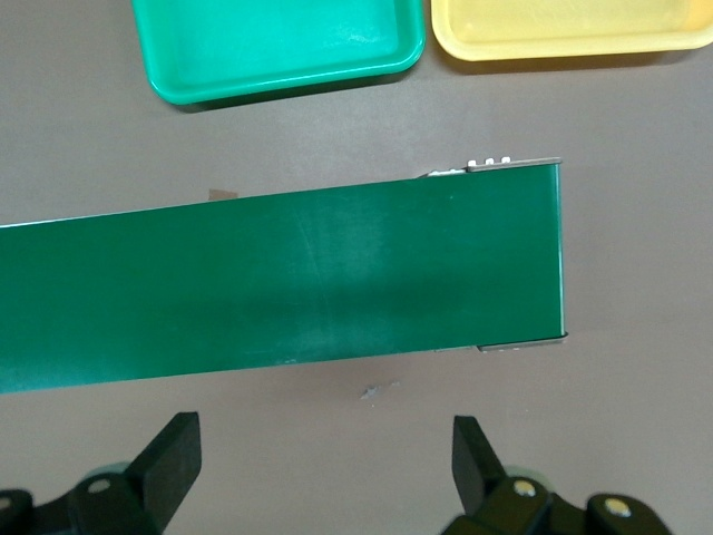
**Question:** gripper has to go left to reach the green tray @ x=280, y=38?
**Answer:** Yes.

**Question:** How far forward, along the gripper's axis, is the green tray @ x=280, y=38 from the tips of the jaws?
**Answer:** 0.269 m from the fingertips.

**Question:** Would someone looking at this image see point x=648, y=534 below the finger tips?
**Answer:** Yes.

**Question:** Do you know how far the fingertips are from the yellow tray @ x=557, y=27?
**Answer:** Something like 0.417 m.

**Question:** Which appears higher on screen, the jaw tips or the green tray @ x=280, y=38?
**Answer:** The green tray @ x=280, y=38 is higher in the image.

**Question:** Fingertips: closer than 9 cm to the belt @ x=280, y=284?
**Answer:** No.

